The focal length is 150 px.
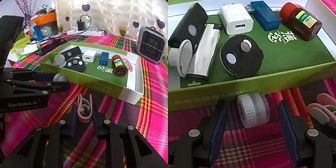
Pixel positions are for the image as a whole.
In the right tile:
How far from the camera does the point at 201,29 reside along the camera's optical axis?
157 mm

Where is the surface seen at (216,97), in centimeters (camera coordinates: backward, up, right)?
(-11.7, -1.1, -2.8)

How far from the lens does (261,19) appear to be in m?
0.183

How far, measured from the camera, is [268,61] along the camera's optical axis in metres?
0.160

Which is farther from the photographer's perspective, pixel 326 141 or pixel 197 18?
pixel 197 18

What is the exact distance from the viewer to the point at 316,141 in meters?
0.072

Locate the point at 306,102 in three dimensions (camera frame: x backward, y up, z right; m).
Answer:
(-0.144, -0.019, 0.054)

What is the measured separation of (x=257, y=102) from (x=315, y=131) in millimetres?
49

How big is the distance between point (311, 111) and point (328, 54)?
3.77 inches

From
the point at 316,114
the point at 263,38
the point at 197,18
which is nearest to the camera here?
the point at 316,114

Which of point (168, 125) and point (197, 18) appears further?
point (197, 18)

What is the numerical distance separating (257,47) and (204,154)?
0.112 meters

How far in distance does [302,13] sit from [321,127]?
0.136 metres

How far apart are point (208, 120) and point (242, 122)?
0.035 meters

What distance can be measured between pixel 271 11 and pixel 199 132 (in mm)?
173

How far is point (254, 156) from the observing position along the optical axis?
4.42 inches

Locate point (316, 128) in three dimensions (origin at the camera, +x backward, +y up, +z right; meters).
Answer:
(-0.131, -0.044, 0.061)

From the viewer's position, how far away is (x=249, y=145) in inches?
4.59

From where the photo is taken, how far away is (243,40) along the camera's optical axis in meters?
0.141

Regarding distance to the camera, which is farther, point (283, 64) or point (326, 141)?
point (283, 64)

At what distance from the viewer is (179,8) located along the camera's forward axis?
0.559ft

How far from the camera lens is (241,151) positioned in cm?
11.3

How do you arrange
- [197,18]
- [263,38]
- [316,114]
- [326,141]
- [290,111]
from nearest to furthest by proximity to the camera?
[326,141] → [290,111] → [316,114] → [197,18] → [263,38]
